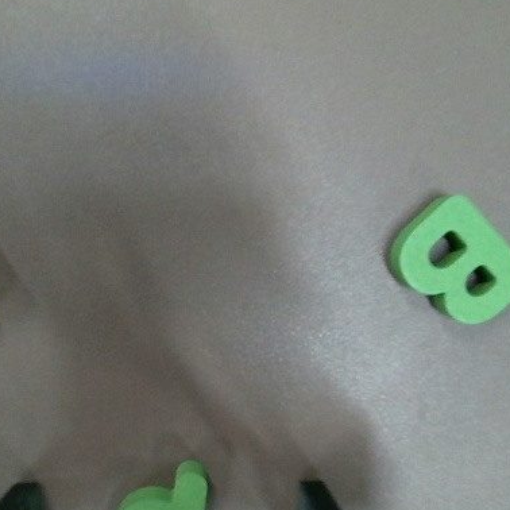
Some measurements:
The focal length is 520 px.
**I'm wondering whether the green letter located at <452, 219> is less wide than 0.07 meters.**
Yep

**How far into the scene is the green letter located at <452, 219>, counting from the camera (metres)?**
0.129 meters

